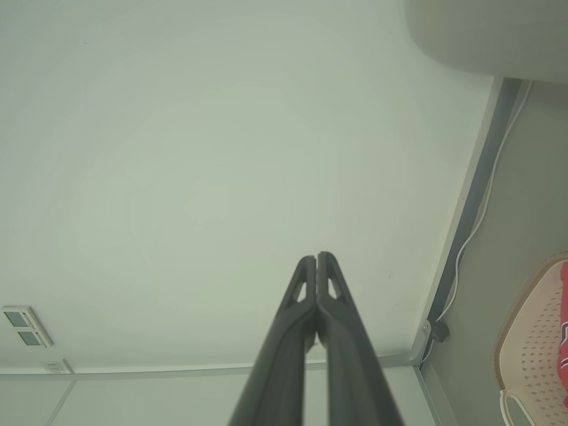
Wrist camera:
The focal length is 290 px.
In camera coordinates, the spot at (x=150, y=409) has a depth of 94.3 cm.
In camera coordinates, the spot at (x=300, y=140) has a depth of 69.9 cm.
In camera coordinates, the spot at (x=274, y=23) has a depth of 60.0 cm.
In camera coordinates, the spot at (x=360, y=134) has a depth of 69.4 cm.
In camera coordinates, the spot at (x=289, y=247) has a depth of 82.8 cm.
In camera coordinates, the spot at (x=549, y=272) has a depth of 37.6 cm.
